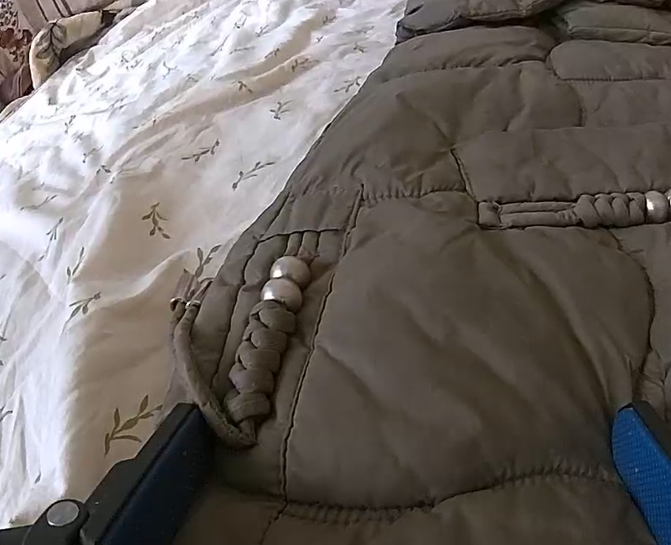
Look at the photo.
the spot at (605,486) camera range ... 8.3 cm
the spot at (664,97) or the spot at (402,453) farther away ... the spot at (664,97)
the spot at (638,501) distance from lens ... 7.6 cm
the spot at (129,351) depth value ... 15.4 cm
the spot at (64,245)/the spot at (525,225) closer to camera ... the spot at (525,225)
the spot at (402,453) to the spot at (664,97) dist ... 19.9 cm
